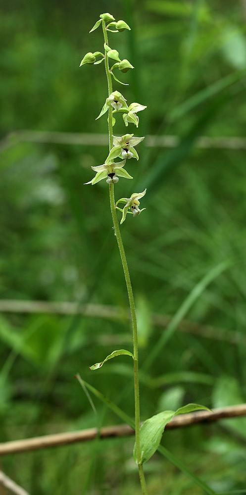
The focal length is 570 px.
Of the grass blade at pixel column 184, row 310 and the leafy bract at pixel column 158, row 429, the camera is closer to the leafy bract.
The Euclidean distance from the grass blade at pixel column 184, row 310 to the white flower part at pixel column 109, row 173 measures 11 cm.
